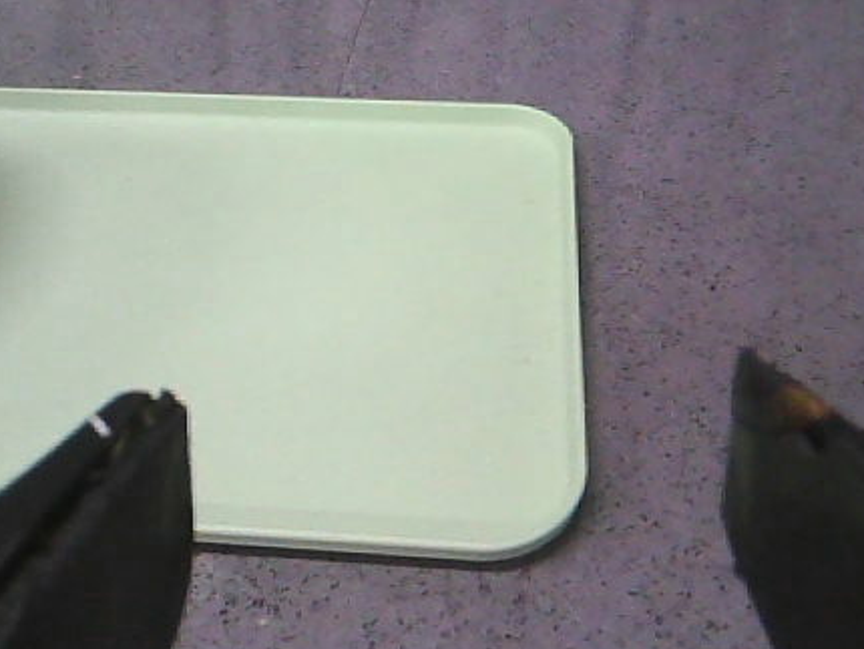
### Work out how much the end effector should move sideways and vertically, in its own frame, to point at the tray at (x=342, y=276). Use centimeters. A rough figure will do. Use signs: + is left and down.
(4, 11)

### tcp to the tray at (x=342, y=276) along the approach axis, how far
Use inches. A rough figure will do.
11

